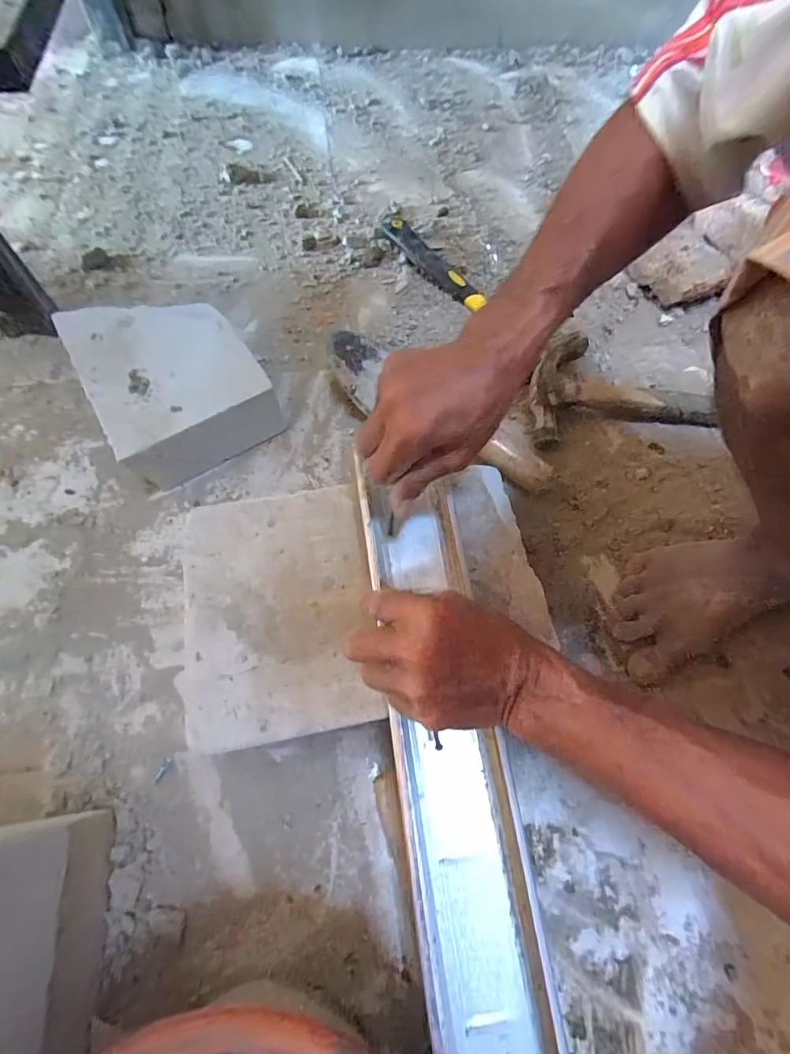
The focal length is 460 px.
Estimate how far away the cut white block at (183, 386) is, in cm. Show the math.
Endpoints: (88, 307), (174, 488)
Actual size: about 21.4 cm
Size in pixels = sqrt((174 - 88)^2 + (488 - 307)^2) = 200 px
Distance = focal length * actual size / size in pixels = 460 * 21.4 / 200 = 49.2 cm
